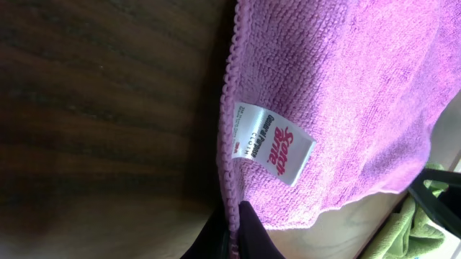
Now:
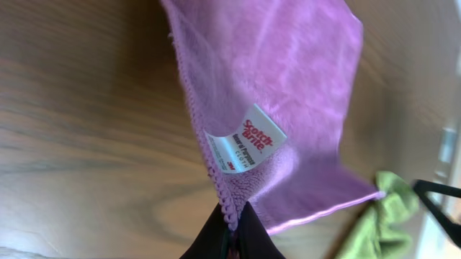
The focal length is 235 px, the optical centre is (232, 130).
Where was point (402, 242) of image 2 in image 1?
[435, 241]
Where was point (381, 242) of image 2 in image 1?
[411, 237]
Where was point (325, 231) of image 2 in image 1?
[367, 228]
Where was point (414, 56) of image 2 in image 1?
out of view
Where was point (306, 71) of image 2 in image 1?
[441, 19]
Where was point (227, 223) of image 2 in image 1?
on the gripper
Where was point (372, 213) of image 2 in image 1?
[412, 207]
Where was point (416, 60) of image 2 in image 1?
out of view
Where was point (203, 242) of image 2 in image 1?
on the gripper
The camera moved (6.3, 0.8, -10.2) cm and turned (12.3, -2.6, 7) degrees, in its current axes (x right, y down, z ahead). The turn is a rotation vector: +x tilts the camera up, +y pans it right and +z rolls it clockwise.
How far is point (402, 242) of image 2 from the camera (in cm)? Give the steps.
Match in image 1: (435, 241)
Lens distortion: small
Without the rotation = (435, 241) rotated by (-12.3, 2.6, -7) degrees = (501, 285)
Disparity in x = 501 − 402 = 99 px
Pixels from centre = 501 − 232 = 269 px
Depth = (focal length × move right − pixels from centre × move ahead) / disparity = (235 × 6.3 − 269 × (-10.2)) / 99 = (1480.5 − (-2743.8)) / 99 = 4224.3 / 99 = 42.7 cm
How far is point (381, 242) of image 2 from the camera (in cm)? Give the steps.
Match in image 1: (411, 237)
Lens distortion: small
Without the rotation = (411, 237) rotated by (-12.3, 2.6, -7) degrees = (470, 283)
Disparity in x = 470 − 381 = 89 px
Pixels from centre = 470 − 232 = 238 px
Depth = (focal length × move right − pixels from centre × move ahead) / disparity = (235 × 6.3 − 238 × (-10.2)) / 89 = (1480.5 − (-2427.6)) / 89 = 3908.1 / 89 = 43.9 cm
